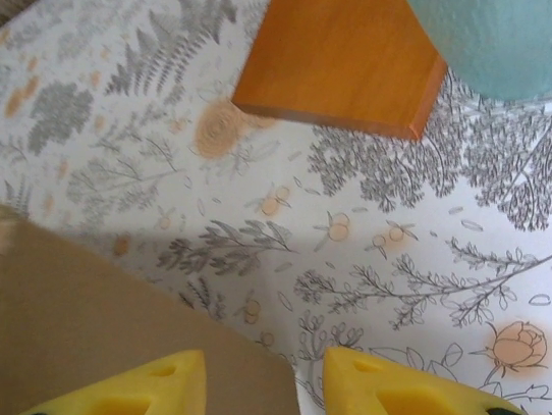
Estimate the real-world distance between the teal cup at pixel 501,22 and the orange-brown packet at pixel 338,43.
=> Approximately 11.0 cm.
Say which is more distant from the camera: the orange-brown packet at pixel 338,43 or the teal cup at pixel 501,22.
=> The orange-brown packet.
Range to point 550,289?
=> Approximately 15.8 cm.
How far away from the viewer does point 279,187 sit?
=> Approximately 23.9 cm.
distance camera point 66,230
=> Approximately 35.1 cm.
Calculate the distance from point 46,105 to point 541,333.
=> Approximately 48.6 cm.
